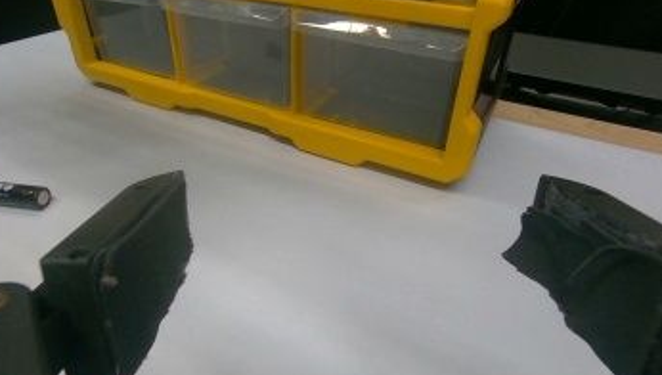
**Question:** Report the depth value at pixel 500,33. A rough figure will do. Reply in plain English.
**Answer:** Along the camera's viewing axis, pixel 500,33 is 26 centimeters out.

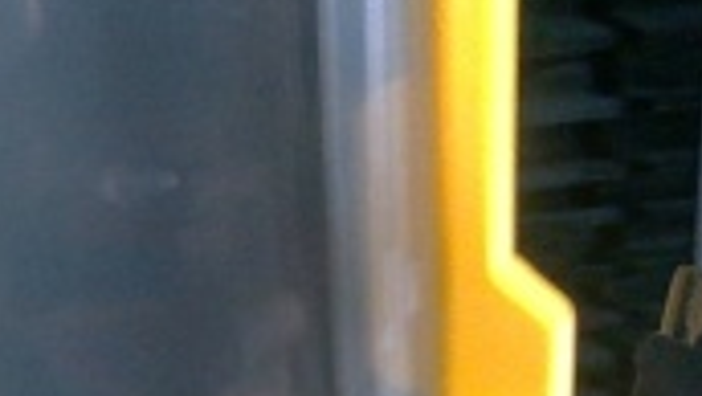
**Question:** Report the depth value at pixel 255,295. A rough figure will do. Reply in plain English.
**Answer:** Along the camera's viewing axis, pixel 255,295 is 12 centimeters out.

